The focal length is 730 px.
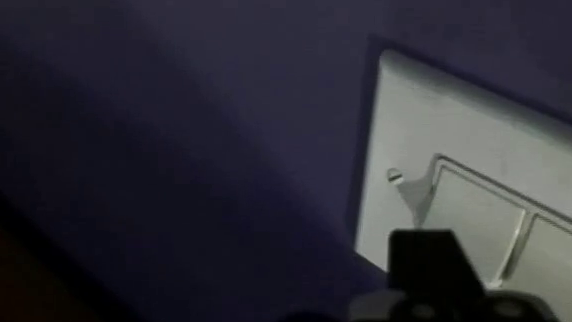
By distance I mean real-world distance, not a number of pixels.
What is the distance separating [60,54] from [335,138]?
0.188 metres

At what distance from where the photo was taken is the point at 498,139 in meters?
0.204

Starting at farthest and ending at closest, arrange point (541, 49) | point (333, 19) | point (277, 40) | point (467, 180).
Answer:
point (277, 40)
point (333, 19)
point (467, 180)
point (541, 49)

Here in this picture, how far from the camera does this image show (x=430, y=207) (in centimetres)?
23.0

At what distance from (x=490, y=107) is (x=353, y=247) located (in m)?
0.088

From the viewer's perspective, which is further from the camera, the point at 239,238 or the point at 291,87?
the point at 239,238

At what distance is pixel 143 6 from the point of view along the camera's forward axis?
0.313 metres

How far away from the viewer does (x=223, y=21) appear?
0.914ft

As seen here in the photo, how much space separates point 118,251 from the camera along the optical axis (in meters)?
0.422

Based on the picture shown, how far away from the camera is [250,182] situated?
0.304 metres

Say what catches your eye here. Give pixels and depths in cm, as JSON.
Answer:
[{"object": "bottom light switch", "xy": [474, 215], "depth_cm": 21.8}]

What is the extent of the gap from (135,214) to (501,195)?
0.751 feet

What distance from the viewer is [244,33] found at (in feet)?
0.894

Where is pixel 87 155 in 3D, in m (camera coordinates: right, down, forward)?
(-0.108, -0.003, 0.403)

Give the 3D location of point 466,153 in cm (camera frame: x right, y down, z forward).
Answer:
(5.3, -0.2, 21.4)

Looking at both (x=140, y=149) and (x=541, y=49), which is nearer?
(x=541, y=49)

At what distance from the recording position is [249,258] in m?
0.327
